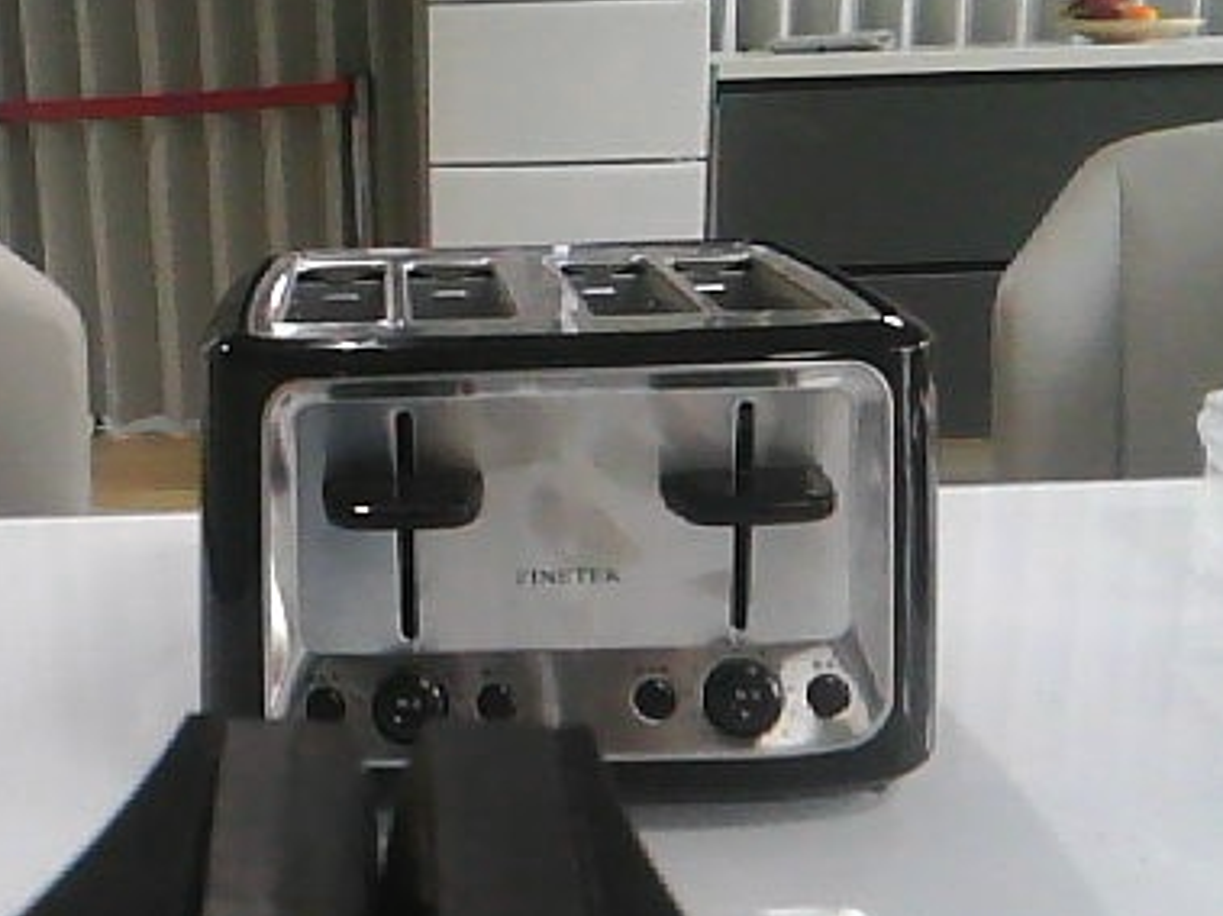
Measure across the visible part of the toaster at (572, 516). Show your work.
Physical size ≈ 24.7 cm
Edges: (204, 516), (930, 516)
Size in pixels = 930 - 204 = 726 px
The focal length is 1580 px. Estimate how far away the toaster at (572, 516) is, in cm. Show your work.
Distance from the camera = focal length * physical size / size in pixels = 1580 * 24.7 / 726 = 53.8 cm
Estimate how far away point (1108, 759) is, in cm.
60.4
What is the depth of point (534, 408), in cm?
52.7
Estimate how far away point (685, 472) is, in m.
0.53
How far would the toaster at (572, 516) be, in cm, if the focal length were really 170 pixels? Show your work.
Distance from the camera = focal length * physical size / size in pixels = 170 * 24.7 / 726 = 5.8 cm
